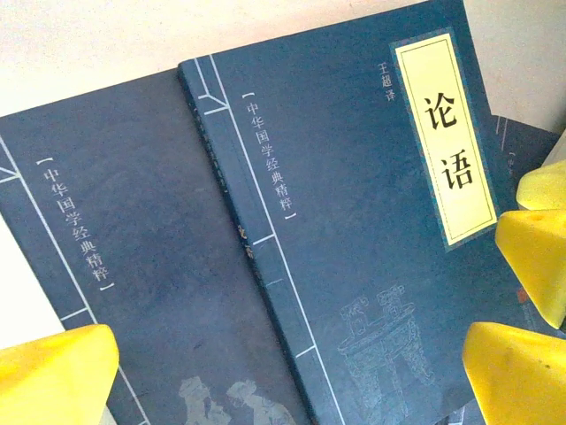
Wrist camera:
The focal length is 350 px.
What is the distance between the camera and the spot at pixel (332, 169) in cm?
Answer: 13.8 centimetres from the camera.
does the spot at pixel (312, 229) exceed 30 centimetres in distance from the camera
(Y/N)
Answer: N.
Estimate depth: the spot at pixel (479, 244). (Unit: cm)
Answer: Around 16.6 centimetres.
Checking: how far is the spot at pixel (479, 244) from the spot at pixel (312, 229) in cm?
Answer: approx 8.8 centimetres
